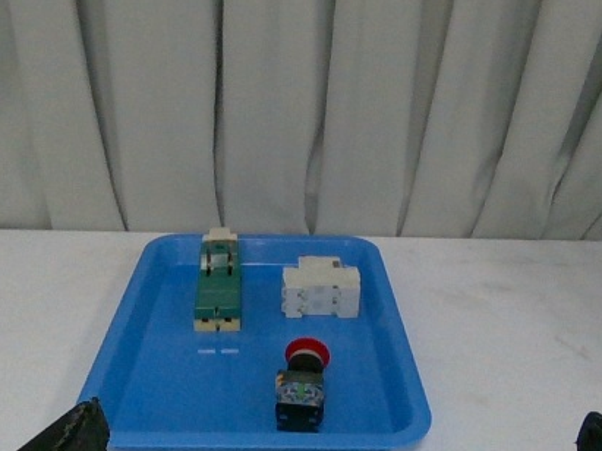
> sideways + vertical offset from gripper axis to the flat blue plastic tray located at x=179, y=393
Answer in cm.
9.2 centimetres left, then 25.5 centimetres down
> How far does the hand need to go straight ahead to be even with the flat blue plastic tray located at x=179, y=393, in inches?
about 11.9 inches
